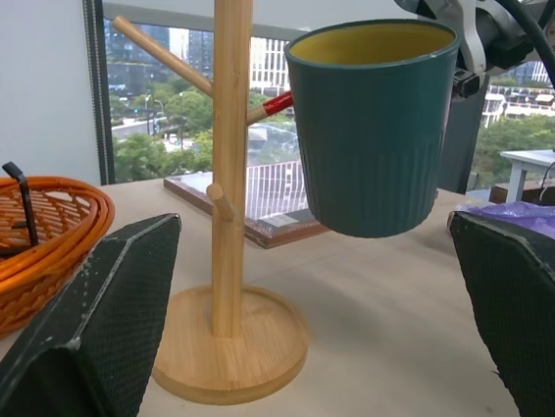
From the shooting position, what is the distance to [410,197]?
0.725 ft

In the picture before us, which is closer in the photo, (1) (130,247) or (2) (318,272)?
(1) (130,247)

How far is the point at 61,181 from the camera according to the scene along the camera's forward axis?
0.378 meters

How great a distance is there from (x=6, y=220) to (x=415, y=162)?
382 mm

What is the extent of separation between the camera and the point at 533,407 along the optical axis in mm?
67

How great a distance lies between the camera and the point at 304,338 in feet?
0.963

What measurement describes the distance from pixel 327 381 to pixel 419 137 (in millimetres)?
172

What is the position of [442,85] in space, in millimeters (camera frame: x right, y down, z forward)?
(82, -61, 189)

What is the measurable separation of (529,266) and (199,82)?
0.623 feet

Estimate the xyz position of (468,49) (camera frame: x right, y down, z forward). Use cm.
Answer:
(12.9, -10.8, 25.7)

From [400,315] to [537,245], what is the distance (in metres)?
0.288

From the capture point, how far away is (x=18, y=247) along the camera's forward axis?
1.221 ft

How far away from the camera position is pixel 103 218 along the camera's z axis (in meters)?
0.307

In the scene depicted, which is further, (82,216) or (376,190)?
(82,216)

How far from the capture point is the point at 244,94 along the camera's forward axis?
21.7 cm

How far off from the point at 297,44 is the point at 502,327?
20.5 cm

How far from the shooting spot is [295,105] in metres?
0.228

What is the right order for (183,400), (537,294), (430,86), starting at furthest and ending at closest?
(183,400), (430,86), (537,294)

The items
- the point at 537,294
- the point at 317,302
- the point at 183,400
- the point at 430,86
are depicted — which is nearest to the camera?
the point at 537,294

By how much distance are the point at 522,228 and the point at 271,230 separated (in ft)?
1.335

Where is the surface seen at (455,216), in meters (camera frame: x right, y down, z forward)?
(0.046, 0.002, 0.099)

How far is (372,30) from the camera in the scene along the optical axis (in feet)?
0.757

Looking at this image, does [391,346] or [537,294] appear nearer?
[537,294]
